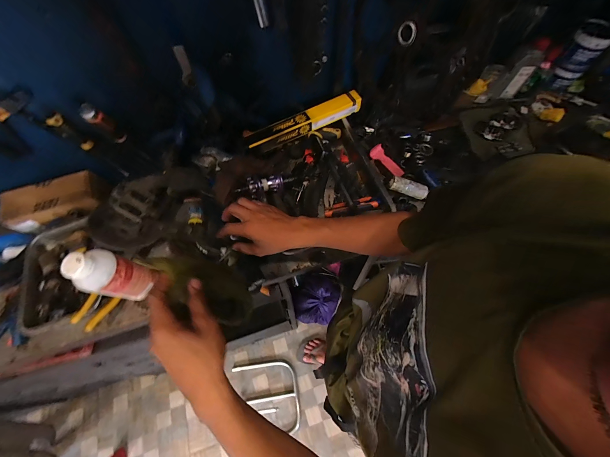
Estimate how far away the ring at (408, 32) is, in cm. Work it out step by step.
Edge pixels: (406, 20), (406, 46)
Actual span ≈ 3.7 cm
Span in pixels = 46 - 20 = 26 px
Focal length ≈ 260 px
Distance = focal length × actual span / span in pixels = 260 × 3.7 / 26 = 37.0 cm
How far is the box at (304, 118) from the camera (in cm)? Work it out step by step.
Edge pixels: (247, 148), (361, 99)
Actual span ≈ 33.7 cm
Span in pixels = √((361 - 247)² + (148 - 99)²) = 124 px
Distance = focal length × actual span / span in pixels = 260 × 33.7 / 124 = 70.7 cm
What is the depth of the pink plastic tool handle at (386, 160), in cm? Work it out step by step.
Edge pixels: (375, 145), (401, 177)
Actual span ≈ 11.9 cm
Span in pixels = √((401 - 375)² + (177 - 145)²) = 41 px
Distance = focal length × actual span / span in pixels = 260 × 11.9 / 41 = 75.5 cm
